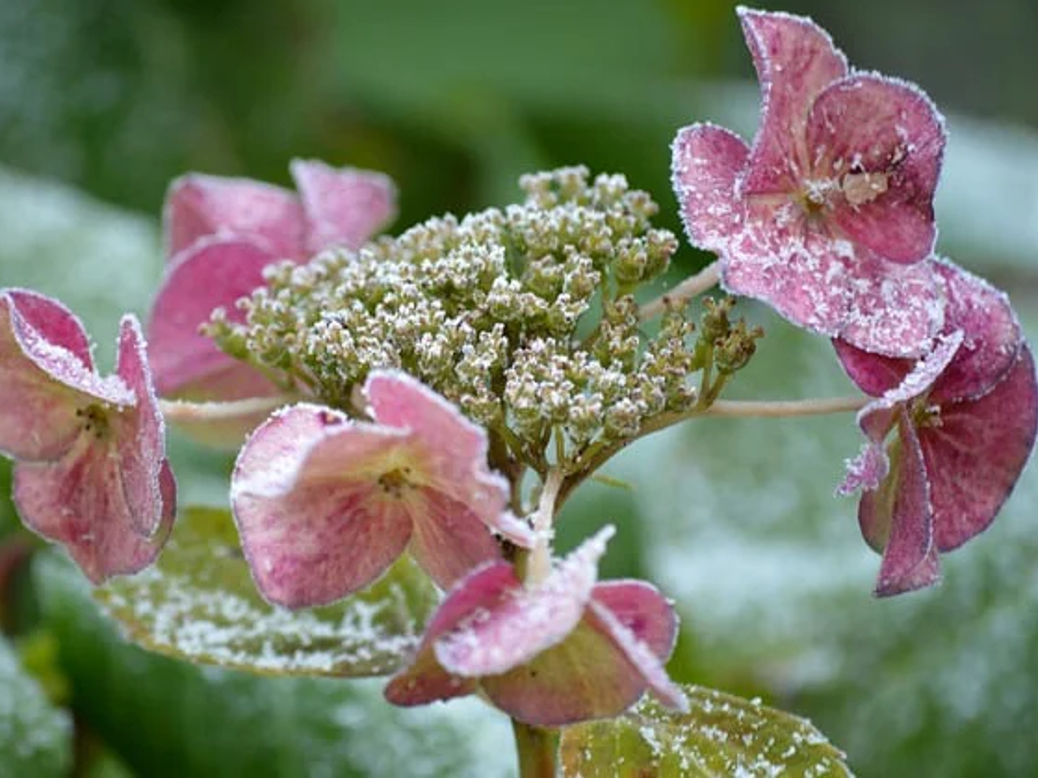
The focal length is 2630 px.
If I'm looking through this camera, how far away is the flower stem at (784, 407), in inches? -> The picture puts the flower stem at (784, 407) at a depth of 9.9 inches.
If I'm looking through this camera, how far away is the green leaf at (255, 628), in inches? -> The picture puts the green leaf at (255, 628) at a depth of 11.1 inches.
If I'm looking through this camera, how far away is the pink petal at (140, 433), in inches? -> The picture puts the pink petal at (140, 433) at a depth of 9.7 inches.
How long is it, the pink petal at (140, 433), in inches? -> At its longest, the pink petal at (140, 433) measures roughly 0.8 inches.
